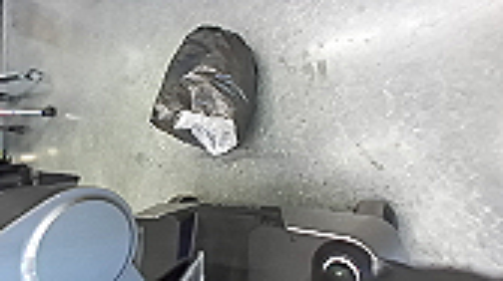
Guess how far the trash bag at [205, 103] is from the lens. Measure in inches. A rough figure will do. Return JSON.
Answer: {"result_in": 27}
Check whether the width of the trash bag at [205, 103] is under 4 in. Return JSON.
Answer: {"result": false}
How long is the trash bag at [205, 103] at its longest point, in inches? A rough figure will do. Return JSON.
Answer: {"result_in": 14}
